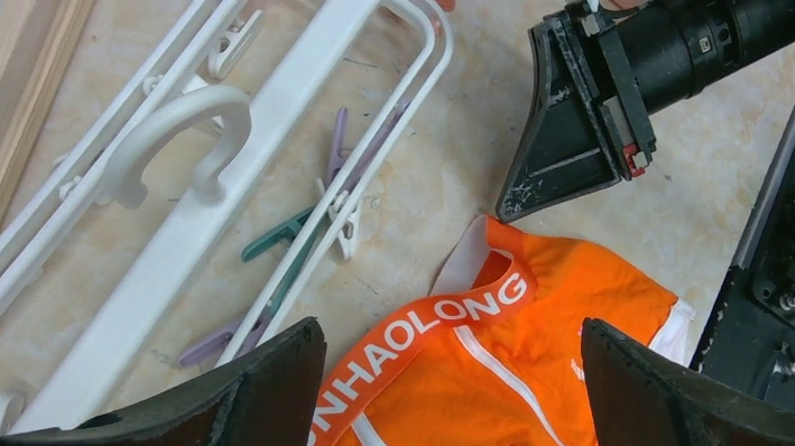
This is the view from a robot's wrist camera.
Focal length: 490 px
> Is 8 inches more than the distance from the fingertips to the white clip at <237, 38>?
No.
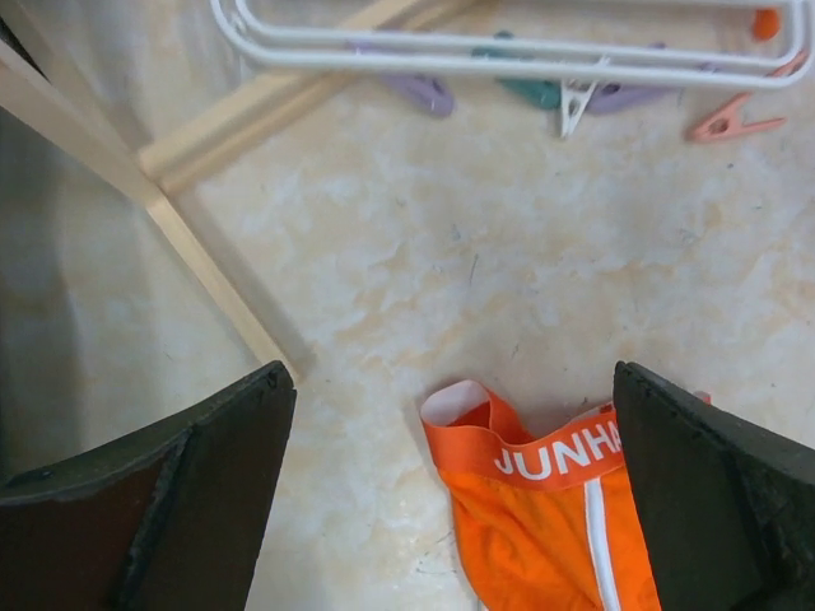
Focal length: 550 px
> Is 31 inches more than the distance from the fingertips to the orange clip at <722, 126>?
Yes.
